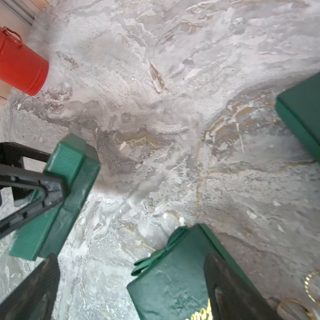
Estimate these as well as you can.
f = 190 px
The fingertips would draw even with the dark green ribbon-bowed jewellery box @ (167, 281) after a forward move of 26 mm.
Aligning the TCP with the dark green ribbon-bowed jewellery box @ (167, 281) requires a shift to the right.
